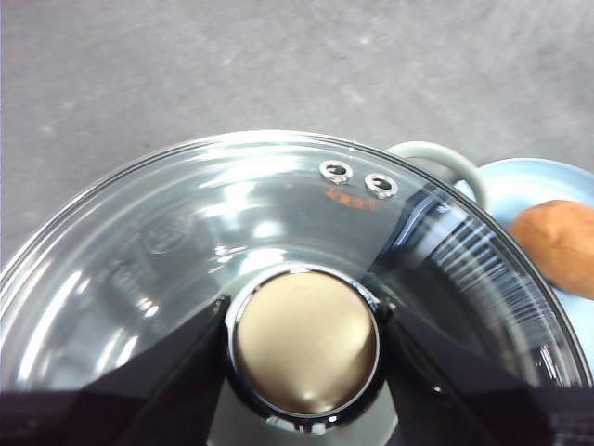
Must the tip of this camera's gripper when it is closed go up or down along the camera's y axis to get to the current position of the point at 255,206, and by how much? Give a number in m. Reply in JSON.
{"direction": "up", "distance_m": 0.035}

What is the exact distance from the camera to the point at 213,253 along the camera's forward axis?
0.213 meters

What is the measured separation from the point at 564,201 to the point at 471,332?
19.6 cm

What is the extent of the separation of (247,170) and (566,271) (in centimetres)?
25.3

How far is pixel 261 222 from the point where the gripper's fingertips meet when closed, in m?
0.090

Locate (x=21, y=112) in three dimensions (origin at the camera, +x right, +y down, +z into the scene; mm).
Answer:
(-260, -102, 390)

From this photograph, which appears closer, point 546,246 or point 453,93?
point 546,246

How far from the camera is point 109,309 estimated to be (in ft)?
0.621

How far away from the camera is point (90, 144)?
0.377 m

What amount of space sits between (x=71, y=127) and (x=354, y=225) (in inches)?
11.99

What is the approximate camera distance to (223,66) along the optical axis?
438 mm

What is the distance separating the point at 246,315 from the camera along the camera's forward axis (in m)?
0.106

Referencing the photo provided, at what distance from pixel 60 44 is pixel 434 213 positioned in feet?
1.410

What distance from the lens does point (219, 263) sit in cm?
21.3

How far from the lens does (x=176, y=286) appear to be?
0.678 feet

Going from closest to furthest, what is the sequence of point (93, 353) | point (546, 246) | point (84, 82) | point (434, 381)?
point (434, 381)
point (93, 353)
point (546, 246)
point (84, 82)

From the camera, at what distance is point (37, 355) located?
0.167 meters

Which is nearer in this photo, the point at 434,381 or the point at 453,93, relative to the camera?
the point at 434,381

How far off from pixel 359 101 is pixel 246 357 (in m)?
0.371

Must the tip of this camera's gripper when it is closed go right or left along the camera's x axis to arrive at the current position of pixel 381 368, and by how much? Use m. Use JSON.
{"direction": "right", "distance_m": 0.020}

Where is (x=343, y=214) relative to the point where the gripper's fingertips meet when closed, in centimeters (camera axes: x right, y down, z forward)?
(2.0, -3.2, 8.2)

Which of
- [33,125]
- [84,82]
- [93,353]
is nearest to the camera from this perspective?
[93,353]

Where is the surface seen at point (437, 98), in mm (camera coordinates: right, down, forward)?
(139, -130, 441)

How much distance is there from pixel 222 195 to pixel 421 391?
0.476 ft

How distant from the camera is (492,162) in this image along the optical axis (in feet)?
1.335

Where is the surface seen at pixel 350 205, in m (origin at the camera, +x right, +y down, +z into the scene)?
(0.023, -0.009, 0.213)

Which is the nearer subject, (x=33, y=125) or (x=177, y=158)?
(x=177, y=158)
